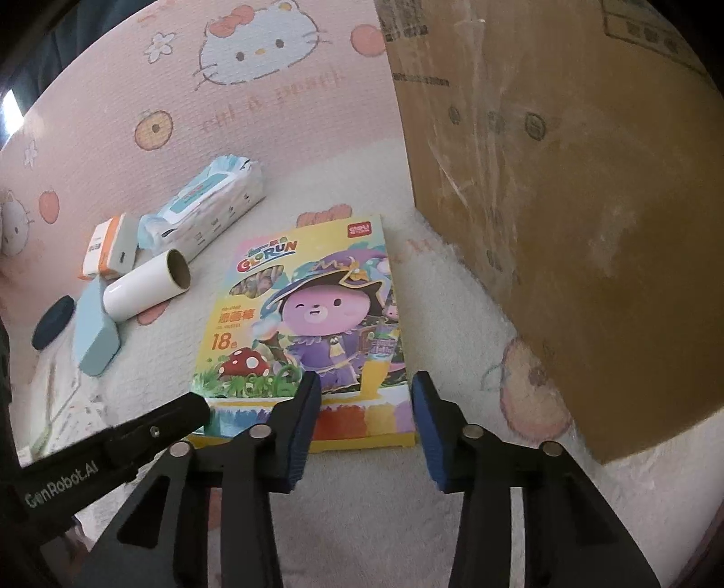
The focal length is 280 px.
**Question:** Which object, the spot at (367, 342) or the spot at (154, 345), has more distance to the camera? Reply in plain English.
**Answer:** Of the spot at (367, 342) and the spot at (154, 345), the more distant from the viewpoint is the spot at (154, 345).

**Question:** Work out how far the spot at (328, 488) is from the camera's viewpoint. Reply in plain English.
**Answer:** As far as I can tell, the spot at (328, 488) is 4.2 in from the camera.

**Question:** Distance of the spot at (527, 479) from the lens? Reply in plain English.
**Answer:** In camera coordinates, the spot at (527, 479) has a depth of 2.4 in.

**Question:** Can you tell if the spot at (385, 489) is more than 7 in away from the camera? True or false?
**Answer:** False.

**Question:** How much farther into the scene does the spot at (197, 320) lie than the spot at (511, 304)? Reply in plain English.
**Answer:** Subtracting the depth of the spot at (511, 304) from that of the spot at (197, 320) gives 2.2 in.

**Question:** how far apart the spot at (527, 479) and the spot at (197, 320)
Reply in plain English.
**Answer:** The distance of the spot at (527, 479) from the spot at (197, 320) is about 8.8 in.

